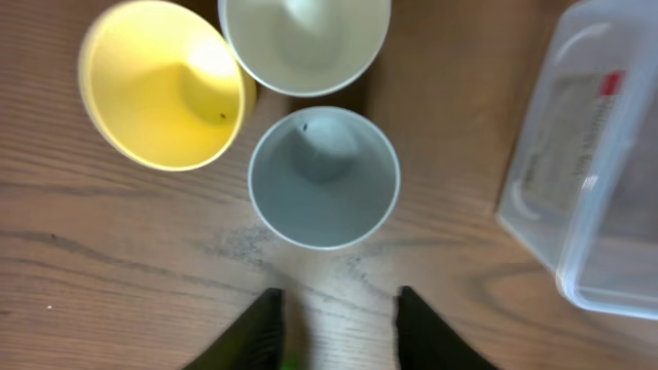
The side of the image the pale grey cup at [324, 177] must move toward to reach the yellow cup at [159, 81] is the left.
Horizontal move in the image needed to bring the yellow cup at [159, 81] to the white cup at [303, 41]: right.
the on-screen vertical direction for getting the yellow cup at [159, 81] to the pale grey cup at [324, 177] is down
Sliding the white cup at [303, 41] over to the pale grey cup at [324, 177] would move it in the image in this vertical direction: down.
